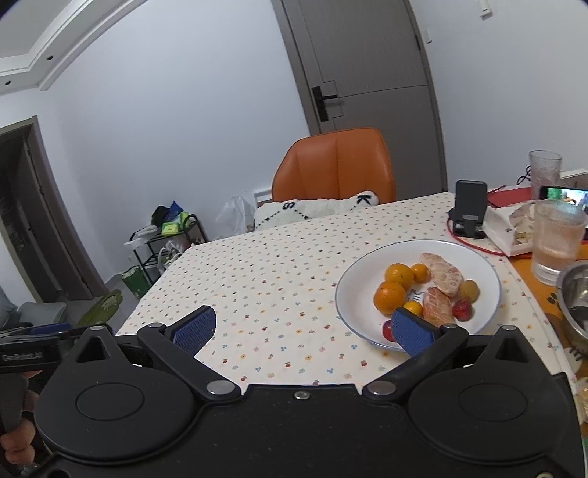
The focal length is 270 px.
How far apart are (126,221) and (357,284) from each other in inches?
95.76

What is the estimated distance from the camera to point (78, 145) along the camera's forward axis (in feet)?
5.87

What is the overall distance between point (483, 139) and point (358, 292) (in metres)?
1.22

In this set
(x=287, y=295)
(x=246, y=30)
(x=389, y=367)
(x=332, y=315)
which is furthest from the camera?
(x=246, y=30)

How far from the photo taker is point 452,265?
33.1 cm

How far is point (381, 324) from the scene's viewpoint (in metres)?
0.31

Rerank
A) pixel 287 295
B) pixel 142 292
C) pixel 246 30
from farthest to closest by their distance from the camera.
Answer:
1. pixel 142 292
2. pixel 246 30
3. pixel 287 295

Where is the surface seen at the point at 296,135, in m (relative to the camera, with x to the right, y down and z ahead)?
(-0.038, -0.708, 1.719)

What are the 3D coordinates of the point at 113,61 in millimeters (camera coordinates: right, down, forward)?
(-1523, -1455, 1449)

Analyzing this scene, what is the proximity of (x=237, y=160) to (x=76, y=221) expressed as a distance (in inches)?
73.36

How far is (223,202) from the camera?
6.493ft

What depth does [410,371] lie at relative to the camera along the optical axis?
62 millimetres

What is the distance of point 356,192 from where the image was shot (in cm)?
90.0

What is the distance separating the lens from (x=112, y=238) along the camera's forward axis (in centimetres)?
222.6

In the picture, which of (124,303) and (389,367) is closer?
(389,367)

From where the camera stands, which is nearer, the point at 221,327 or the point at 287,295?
the point at 221,327

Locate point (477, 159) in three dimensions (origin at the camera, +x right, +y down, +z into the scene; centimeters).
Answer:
(91.8, -43.3, 117.8)

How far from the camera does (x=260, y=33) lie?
139.3 cm

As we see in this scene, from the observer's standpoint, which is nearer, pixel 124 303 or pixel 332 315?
pixel 332 315

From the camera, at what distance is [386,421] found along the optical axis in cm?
4.5

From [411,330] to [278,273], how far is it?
393 millimetres

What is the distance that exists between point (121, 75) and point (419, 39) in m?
2.20

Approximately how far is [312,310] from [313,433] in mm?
338
